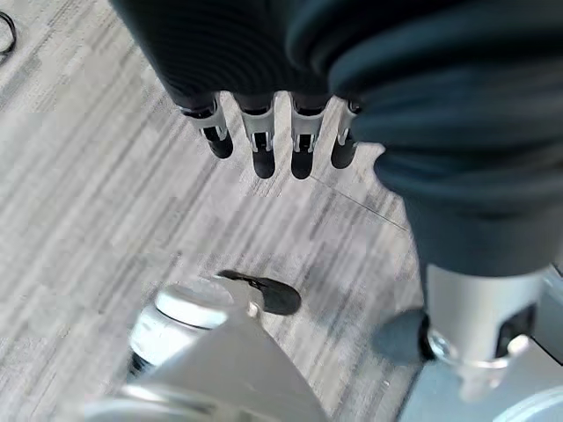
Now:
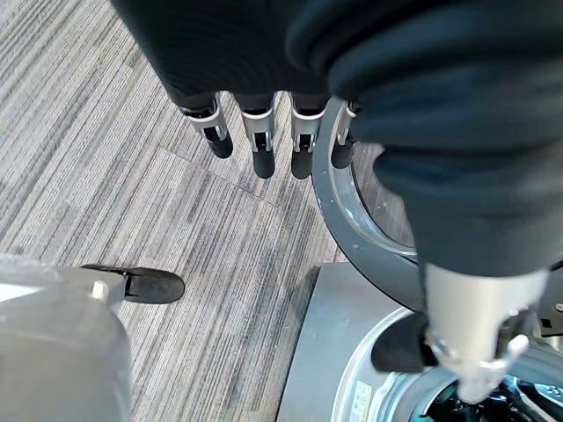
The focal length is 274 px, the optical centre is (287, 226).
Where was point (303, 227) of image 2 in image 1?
hidden
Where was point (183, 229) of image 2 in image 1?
[304, 245]
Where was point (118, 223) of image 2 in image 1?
[251, 235]
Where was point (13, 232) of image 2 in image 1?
[178, 238]
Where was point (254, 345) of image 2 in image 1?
[364, 377]
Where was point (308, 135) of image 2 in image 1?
on the gripper
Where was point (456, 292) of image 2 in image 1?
on the gripper
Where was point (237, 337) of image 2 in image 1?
[347, 363]
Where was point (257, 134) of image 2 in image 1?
on the gripper
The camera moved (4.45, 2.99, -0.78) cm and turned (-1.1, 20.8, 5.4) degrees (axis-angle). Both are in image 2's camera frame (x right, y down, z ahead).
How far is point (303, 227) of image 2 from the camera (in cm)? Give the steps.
In image 1: hidden, so can't triangulate
Depth by eye ≈ 70.2 cm
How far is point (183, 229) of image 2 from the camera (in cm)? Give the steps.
In image 1: (304, 245)
Lens distortion: small
Corrected for the turn = (304, 245) rotated by (1.1, -20.8, -5.4) degrees = (204, 244)
Shift in x = 204 - 183 = 21 px
Pixels from centre = 204 - 287 = -83 px
Depth = (focal length * move right - pixels from centre * move ahead) / shift = (274 * 4.45 - (-83) * (-0.78)) / 21 = (1219.3 - 64.74) / 21 = 1154.56 / 21 = 55.0 cm
